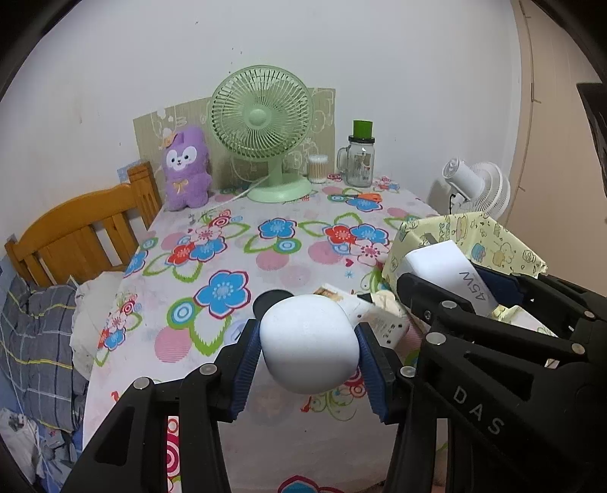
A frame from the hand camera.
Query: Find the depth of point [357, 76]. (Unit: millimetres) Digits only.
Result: 518
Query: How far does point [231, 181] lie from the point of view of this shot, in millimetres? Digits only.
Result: 640
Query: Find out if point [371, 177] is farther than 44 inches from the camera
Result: No.
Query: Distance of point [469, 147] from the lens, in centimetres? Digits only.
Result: 73.8
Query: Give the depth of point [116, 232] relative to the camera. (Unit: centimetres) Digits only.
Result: 57.6
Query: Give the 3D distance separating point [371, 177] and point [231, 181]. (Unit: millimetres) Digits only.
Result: 403
